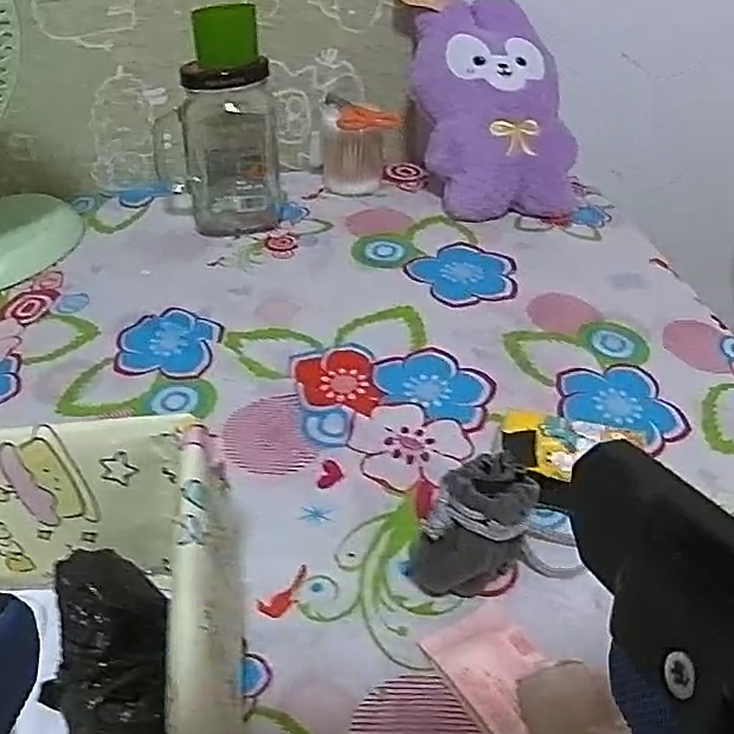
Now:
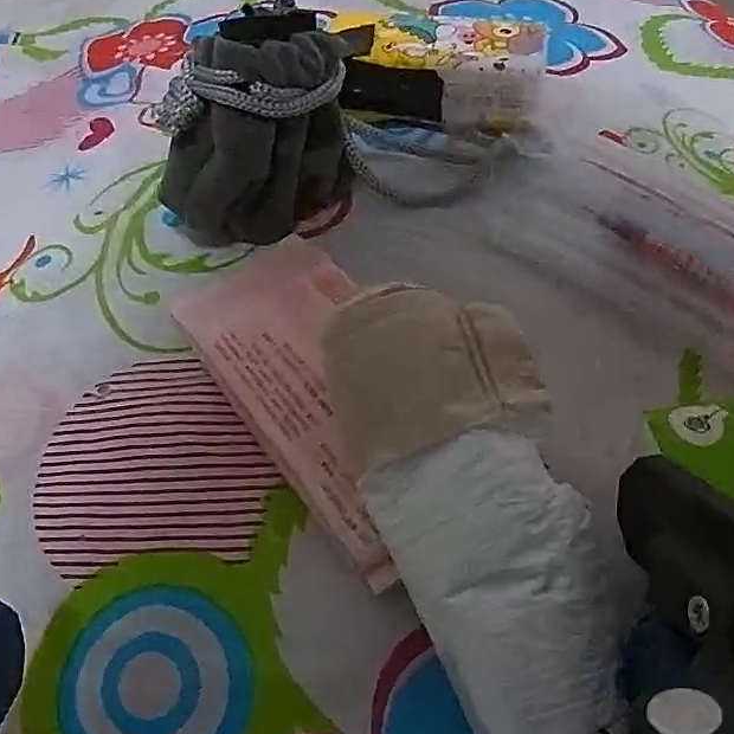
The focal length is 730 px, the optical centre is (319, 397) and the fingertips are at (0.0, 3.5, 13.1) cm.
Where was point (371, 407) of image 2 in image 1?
[553, 726]
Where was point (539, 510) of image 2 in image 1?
out of view
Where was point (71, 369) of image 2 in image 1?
[357, 676]
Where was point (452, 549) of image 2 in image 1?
out of view
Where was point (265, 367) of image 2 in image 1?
[487, 692]
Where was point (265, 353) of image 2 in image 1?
[487, 683]
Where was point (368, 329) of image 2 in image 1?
[550, 686]
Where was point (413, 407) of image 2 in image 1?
[571, 726]
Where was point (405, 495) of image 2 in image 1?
out of view
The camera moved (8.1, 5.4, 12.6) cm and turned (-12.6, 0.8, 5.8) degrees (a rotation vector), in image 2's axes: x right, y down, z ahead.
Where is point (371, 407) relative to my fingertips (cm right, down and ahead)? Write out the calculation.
Same point in image 1: (553, 726)
Lens distortion: too large to triangulate
Depth by eye ≈ 13.1 cm
Right of the camera = (x - centre x) * depth / focal length = (371 - 319) * 13.1 / 730 = 0.9 cm
Down from the camera = (y - centre y) * depth / focal length = (407 - 397) * 13.1 / 730 = 0.2 cm
Offset = (right, down, depth) - fingertips = (0.9, 0.2, 13.1) - (0.0, 3.5, 13.1) = (0.9, -3.3, 0.0) cm
Between the fingers? no
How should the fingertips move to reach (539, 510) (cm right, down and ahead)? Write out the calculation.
Same point in image 1: out of view, so can't triangulate
Depth by eye ≈ 11.2 cm
Right of the camera = (x - centre x) * depth / focal length = (539 - 319) * 11.2 / 730 = 3.4 cm
Down from the camera = (y - centre y) * depth / focal length = (510 - 397) * 11.2 / 730 = 1.7 cm
Offset = (right, down, depth) - fingertips = (3.4, 1.7, 11.2) - (0.0, 3.5, 13.1) = (3.4, -1.8, -1.9) cm
Between the fingers? no
